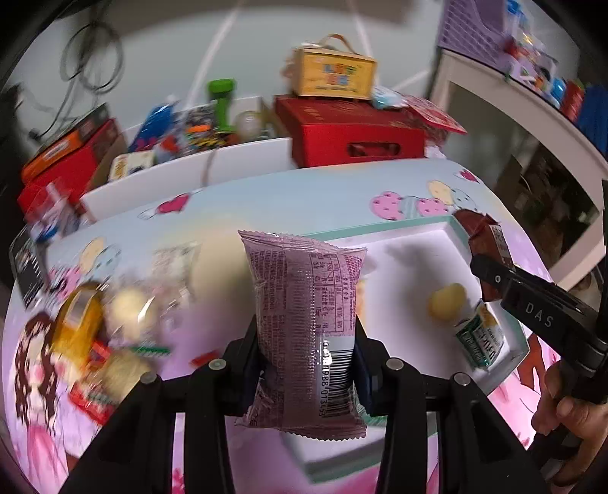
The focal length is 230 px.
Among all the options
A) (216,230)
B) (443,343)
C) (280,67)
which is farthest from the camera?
(280,67)

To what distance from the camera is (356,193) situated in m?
0.34

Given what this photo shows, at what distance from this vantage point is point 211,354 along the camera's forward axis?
19.7 centimetres

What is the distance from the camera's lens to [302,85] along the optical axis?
0.45m

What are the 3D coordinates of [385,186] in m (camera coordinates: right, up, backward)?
(0.139, 0.125, -0.359)

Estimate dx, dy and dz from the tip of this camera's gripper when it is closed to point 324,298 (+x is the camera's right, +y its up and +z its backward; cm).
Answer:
(0.9, 2.0, 3.9)

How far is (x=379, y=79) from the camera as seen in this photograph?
21.78 inches

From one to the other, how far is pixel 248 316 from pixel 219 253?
88 millimetres

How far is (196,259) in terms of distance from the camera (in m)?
0.26

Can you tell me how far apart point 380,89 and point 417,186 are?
15.18 inches

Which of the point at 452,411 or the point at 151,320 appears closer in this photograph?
the point at 452,411

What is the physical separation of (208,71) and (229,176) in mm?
364

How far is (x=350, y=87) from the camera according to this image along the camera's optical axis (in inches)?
18.74

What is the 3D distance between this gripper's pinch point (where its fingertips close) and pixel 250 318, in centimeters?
10.7

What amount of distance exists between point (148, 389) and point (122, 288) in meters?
0.18

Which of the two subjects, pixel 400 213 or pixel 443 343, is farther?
pixel 400 213

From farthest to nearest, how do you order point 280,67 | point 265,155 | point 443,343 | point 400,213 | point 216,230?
1. point 280,67
2. point 265,155
3. point 400,213
4. point 216,230
5. point 443,343

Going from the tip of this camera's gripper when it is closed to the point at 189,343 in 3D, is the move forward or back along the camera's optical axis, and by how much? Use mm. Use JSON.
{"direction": "forward", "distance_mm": 71}

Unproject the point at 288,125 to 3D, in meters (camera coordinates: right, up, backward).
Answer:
(-0.032, 0.306, -0.462)

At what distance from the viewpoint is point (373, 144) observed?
1.481ft

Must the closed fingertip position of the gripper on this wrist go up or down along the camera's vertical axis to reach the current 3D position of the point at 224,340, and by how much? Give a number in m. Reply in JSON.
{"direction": "down", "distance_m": 0.041}

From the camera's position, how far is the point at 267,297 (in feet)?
0.30

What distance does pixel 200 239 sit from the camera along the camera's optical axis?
27.3cm

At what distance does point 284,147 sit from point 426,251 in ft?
0.93

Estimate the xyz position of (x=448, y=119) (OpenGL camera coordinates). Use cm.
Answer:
(44.2, 43.3, -50.8)

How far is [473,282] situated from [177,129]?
0.69 metres
